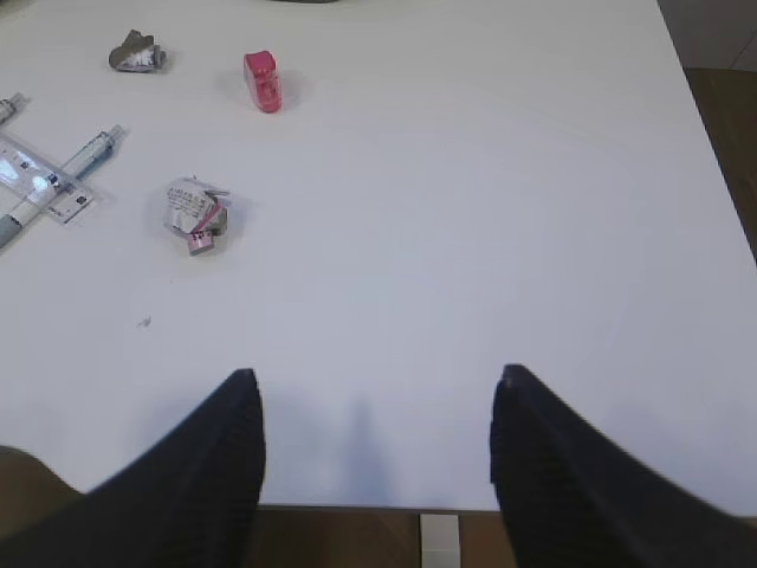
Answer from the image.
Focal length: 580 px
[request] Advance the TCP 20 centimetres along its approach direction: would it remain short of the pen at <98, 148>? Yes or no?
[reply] yes
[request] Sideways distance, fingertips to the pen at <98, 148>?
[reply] left: 18.2 centimetres
